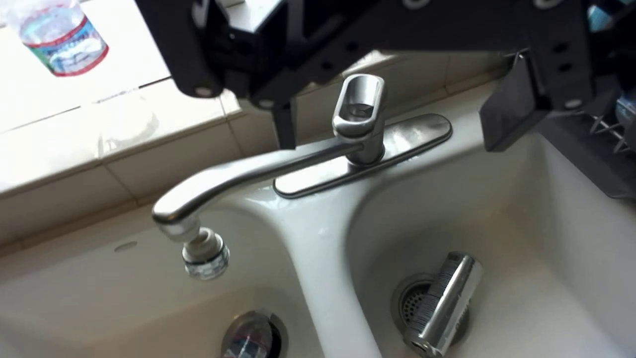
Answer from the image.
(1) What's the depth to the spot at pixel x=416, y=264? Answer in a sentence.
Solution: The spot at pixel x=416, y=264 appears at a camera distance of 44.2 cm.
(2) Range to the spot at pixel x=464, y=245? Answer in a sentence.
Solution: The distance from the camera to the spot at pixel x=464, y=245 is 44.8 cm.
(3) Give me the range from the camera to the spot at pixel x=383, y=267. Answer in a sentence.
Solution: The range from the camera to the spot at pixel x=383, y=267 is 44.1 cm.
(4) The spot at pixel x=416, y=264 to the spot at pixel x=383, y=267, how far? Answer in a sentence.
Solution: Measured in 3D, the distance from the spot at pixel x=416, y=264 to the spot at pixel x=383, y=267 is 3.9 cm.
